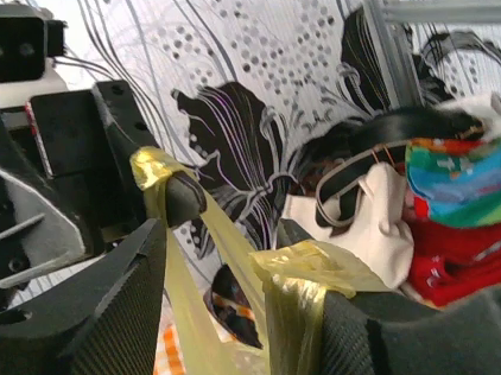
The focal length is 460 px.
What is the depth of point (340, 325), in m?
0.071
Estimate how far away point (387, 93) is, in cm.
93.2
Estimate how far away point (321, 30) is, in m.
0.837
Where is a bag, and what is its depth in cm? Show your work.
Pixel: (379, 141)
Edges: (317, 200), (450, 111)
Size in the image = √((450 - 317)² + (200 - 111)²) = 160 px
Actual size ≈ 26.1 cm
Depth = focal length × actual size / size in the image = 460 × 26.1 / 160 = 75.0 cm
